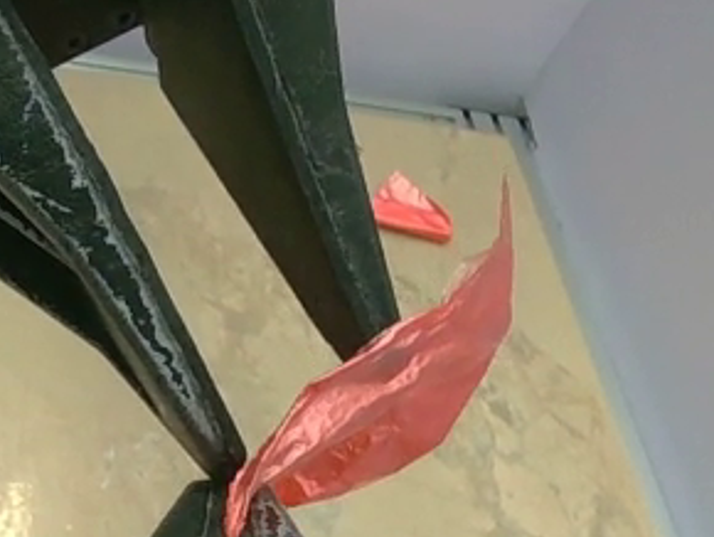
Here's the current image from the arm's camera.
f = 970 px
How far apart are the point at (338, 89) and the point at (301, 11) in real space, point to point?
0.011 meters
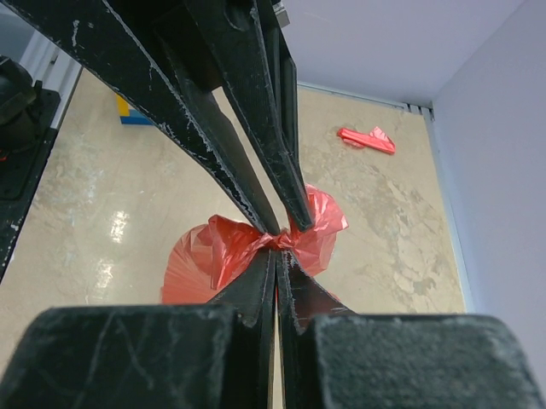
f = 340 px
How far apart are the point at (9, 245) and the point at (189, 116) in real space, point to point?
0.478 meters
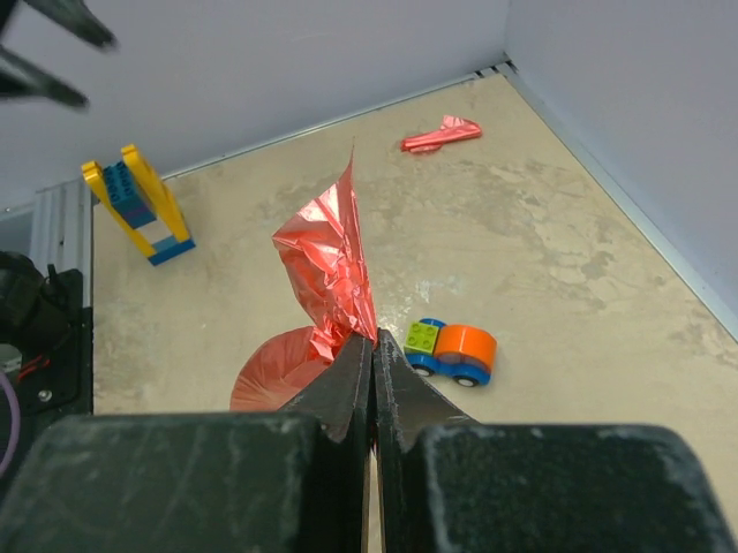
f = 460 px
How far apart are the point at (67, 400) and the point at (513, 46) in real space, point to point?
0.849 meters
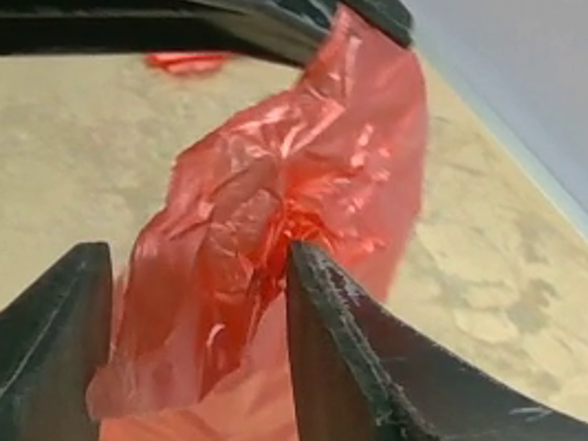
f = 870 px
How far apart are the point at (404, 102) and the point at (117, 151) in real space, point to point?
0.471 meters
